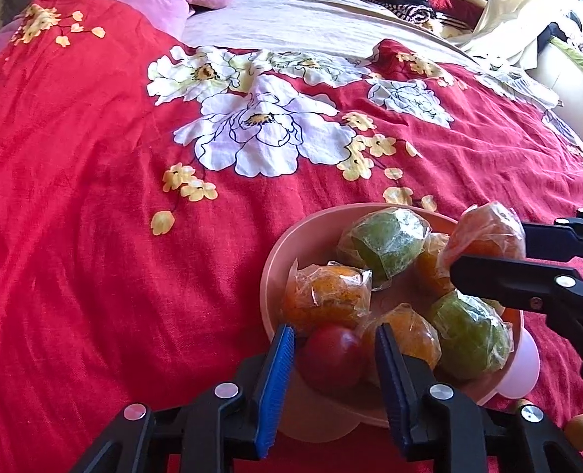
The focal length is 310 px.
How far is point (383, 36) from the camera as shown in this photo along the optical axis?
61.1cm

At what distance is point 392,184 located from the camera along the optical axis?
0.220 meters

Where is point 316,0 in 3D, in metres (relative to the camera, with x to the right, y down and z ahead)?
(0.056, -0.877, 0.893)

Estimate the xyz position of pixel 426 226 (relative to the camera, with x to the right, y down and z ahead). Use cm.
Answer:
(7.6, -0.7, 16.3)

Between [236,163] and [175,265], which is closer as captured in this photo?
[175,265]

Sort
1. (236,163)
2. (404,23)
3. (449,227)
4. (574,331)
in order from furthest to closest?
1. (404,23)
2. (236,163)
3. (449,227)
4. (574,331)

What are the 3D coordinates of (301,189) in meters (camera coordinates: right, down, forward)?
(0.006, -0.032, 0.211)

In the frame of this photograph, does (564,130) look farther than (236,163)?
Yes

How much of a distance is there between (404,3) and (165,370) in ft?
5.443

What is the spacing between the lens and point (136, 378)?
5.00 inches

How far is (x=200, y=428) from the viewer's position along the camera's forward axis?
62mm

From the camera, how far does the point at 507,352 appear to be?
0.122 m

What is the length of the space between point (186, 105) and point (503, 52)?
175.7 cm

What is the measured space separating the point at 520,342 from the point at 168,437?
0.588ft

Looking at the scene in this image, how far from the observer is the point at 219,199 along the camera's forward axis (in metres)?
0.194

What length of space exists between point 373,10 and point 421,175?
0.902 m

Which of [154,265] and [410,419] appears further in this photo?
[154,265]

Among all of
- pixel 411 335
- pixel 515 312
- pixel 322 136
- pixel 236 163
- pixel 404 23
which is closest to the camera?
pixel 411 335

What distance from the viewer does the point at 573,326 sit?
64mm

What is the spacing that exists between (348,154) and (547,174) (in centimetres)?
24.0

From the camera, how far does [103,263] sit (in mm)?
161

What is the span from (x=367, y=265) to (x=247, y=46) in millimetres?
472

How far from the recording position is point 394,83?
1.053 feet
